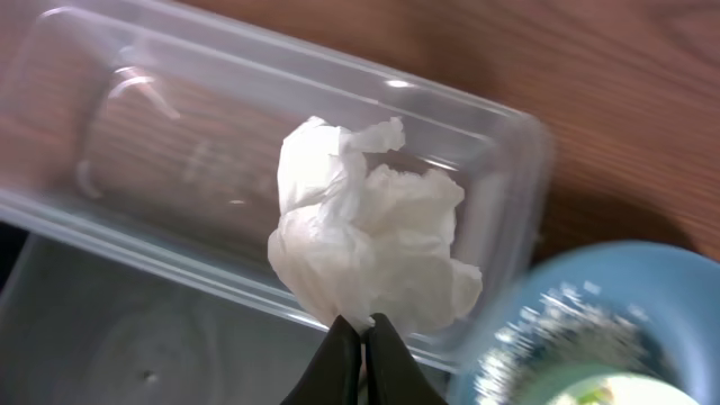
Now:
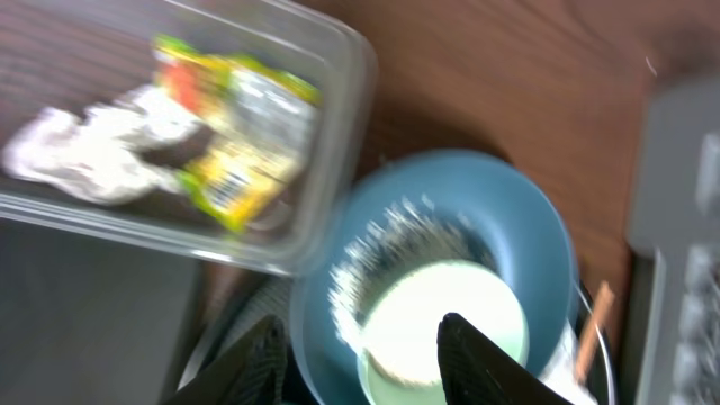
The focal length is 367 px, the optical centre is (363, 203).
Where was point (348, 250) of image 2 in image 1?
[498, 336]
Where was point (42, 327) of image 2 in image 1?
[212, 375]
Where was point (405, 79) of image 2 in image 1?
[560, 148]
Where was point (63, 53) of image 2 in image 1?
[248, 134]
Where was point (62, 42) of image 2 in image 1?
[248, 124]
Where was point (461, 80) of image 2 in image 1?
[627, 148]
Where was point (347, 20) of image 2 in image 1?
[498, 91]
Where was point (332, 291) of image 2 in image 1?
[479, 379]
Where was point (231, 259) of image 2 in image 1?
hidden
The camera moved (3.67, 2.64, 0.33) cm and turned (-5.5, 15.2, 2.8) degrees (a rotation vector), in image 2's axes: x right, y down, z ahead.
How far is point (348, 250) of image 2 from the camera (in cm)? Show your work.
Match in image 1: (498, 336)
Lens distortion: small
With the camera's turn undone = (498, 336) rotated by (5.5, -15.2, -2.8) degrees = (398, 287)
Parallax in x = 398 - 348 = 50 px
Pixels from centre = 398 - 363 = 35 px
Depth = (focal length × move right - pixels from centre × move ahead) / parallax = (367 × 3.67 - 35 × 0.33) / 50 = (1346.89 - 11.55) / 50 = 1335.34 / 50 = 26.7 cm
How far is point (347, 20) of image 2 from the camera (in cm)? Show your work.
Match in image 1: (498, 91)
Lens distortion: small
With the camera's turn undone = (498, 91) rotated by (5.5, -15.2, -2.8) degrees = (392, 55)
Parallax in x = 392 - 347 = 45 px
Pixels from centre = 392 - 363 = 29 px
Depth = (focal length × move right - pixels from centre × move ahead) / parallax = (367 × 3.67 - 29 × 0.33) / 45 = (1346.89 - 9.57) / 45 = 1337.32 / 45 = 29.7 cm
